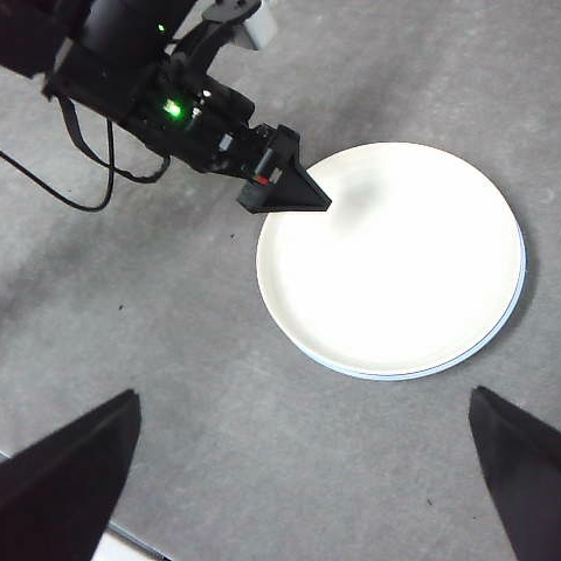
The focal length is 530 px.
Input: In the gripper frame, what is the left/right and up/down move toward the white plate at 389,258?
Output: right by 70mm and down by 70mm
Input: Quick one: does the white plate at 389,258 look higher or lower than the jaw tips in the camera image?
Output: higher
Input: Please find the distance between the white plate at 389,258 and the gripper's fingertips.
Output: 323mm
